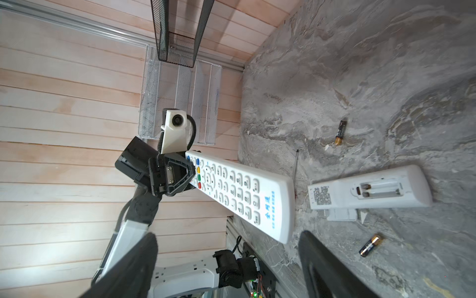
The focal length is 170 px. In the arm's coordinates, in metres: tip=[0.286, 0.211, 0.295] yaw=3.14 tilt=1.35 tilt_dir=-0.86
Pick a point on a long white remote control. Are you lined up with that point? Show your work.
Long white remote control: at (256, 193)
Where the gripper would land if it went straight down: (469, 227)
Error right in the picture ~ -0.025 m
Error up in the picture ~ 0.029 m
Picture right, in the arm's axes = (cos(yaw), sin(yaw)) = (cos(3.14), sin(3.14)) = (-1.000, 0.002)
Picture up, in the arm's axes = (-sin(yaw), cos(yaw)) = (-0.002, -1.000)
Move = error right * picture right + error up * picture up = -0.025 * (-1.000, 0.002) + 0.029 * (-0.002, -1.000) = (0.025, -0.029) m
Target = tip + move = (0.286, 0.211) + (0.025, -0.029) = (0.311, 0.182) m
Distance to move = sqrt(0.025**2 + (-0.029)**2) = 0.038 m
Lined up (within 0.02 m)? 0.038 >= 0.02, so no
